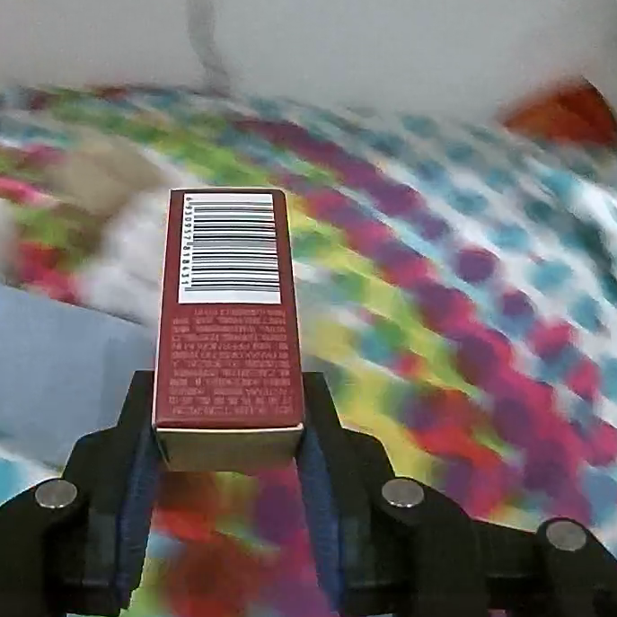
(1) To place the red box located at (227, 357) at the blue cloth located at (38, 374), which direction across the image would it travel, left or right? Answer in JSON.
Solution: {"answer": "left"}
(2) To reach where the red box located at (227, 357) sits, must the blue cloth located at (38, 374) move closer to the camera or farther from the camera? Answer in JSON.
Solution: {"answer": "closer"}
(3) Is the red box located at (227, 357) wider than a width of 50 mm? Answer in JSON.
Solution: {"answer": false}
